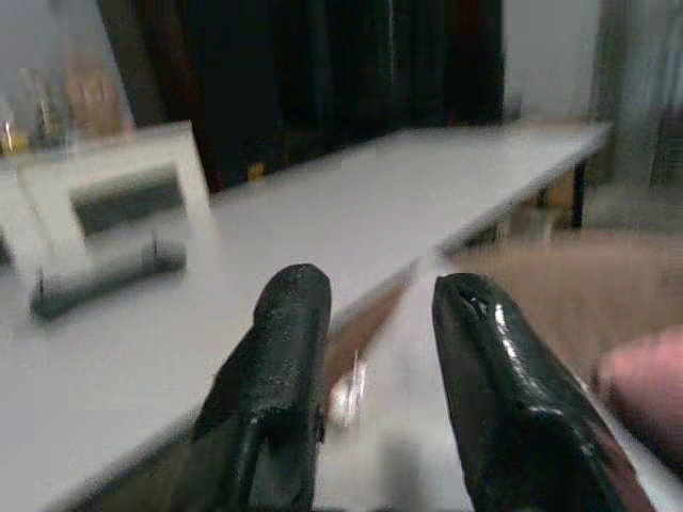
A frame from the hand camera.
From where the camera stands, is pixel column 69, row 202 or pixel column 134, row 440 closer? Pixel column 134, row 440 is the nearer one.
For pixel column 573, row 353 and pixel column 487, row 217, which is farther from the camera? I think pixel column 487, row 217.
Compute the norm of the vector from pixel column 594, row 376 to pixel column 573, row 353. The distance is about 0.031m.
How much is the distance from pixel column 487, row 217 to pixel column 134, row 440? About 0.658m, straight-line.
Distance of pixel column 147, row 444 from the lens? Maybe 0.391m.
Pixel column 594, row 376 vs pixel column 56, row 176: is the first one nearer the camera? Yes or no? yes
